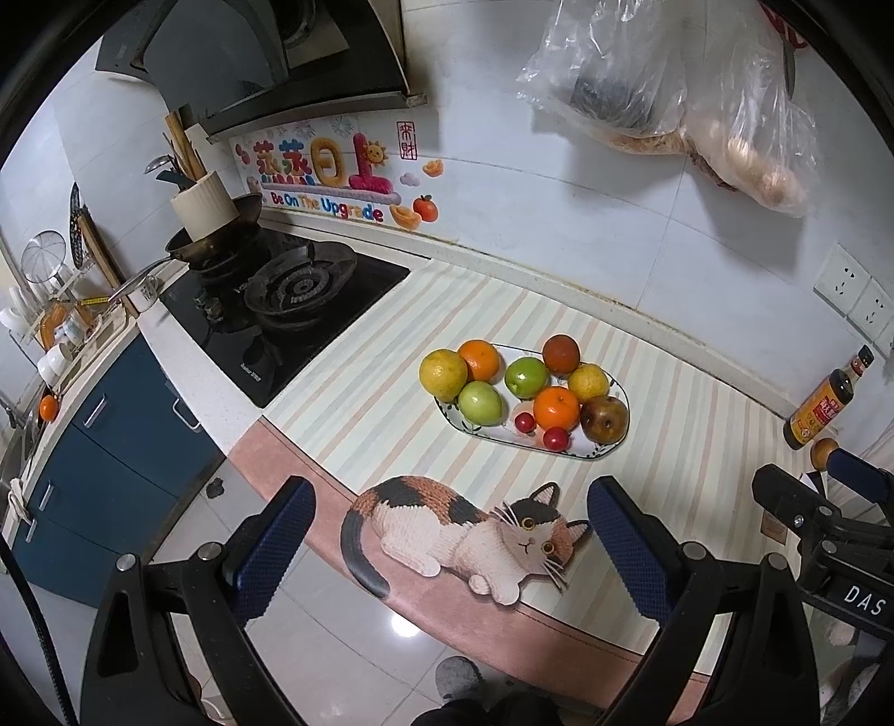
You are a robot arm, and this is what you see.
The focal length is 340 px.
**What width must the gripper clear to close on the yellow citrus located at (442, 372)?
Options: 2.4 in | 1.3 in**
2.4 in

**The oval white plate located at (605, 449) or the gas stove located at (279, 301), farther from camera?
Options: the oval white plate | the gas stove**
the gas stove

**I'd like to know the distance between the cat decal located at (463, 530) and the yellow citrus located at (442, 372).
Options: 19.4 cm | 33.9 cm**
19.4 cm

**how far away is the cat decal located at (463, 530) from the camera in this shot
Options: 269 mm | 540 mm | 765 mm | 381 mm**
381 mm

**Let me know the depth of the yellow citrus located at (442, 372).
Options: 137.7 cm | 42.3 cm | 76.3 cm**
42.3 cm

